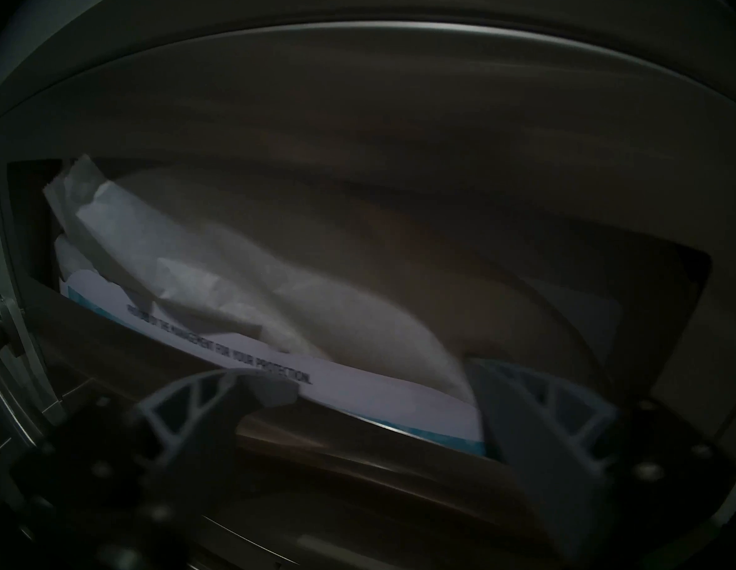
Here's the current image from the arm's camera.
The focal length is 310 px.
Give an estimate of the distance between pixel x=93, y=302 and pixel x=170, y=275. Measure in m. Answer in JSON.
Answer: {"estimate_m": 0.095}
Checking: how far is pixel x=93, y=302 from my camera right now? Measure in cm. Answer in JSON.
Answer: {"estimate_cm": 15.3}
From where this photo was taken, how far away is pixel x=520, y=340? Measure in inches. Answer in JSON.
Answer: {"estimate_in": 3.9}
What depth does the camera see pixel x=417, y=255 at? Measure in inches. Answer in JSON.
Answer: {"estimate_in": 3.9}
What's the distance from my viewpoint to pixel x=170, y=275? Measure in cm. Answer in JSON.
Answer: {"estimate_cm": 10.8}
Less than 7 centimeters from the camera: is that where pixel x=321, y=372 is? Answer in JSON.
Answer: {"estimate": false}
